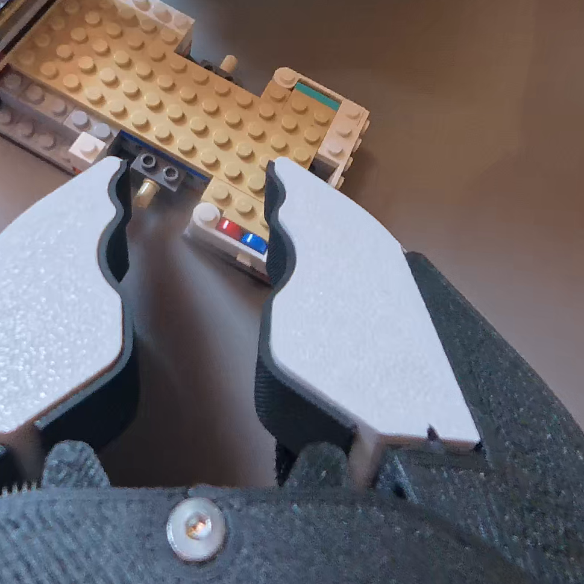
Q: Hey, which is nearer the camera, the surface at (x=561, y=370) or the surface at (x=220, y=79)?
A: surface at (x=220, y=79)
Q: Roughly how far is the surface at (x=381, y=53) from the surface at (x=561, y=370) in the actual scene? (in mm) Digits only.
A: 128
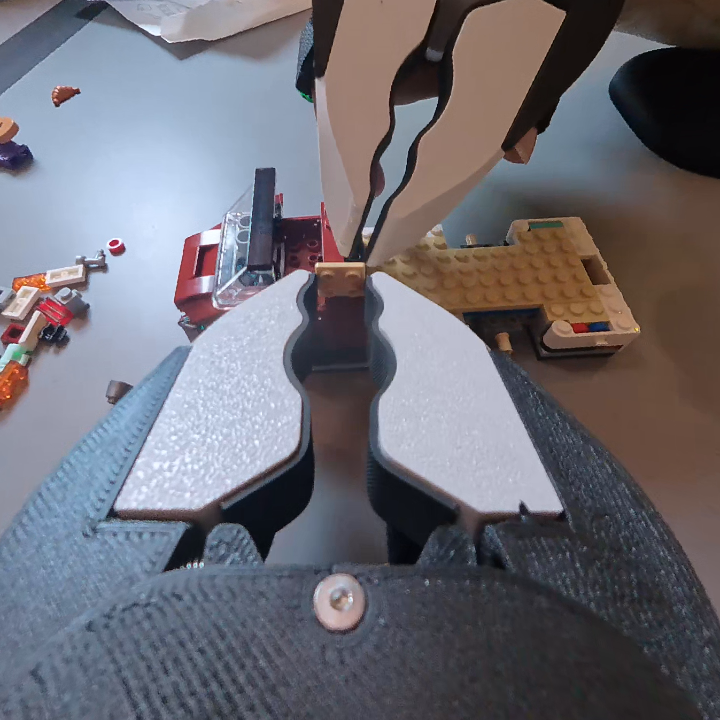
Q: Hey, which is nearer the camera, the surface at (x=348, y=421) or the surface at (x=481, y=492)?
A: surface at (x=481, y=492)
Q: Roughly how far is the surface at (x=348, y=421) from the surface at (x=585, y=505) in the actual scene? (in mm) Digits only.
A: 111
